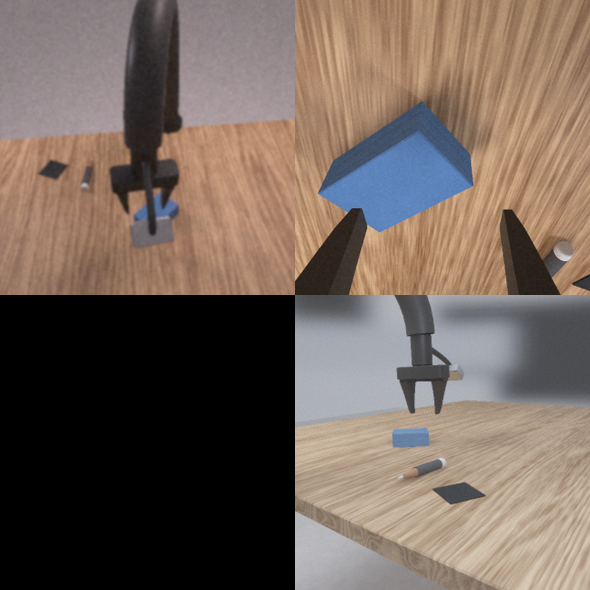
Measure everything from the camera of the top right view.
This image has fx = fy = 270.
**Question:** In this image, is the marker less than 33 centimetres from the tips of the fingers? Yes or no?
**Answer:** yes

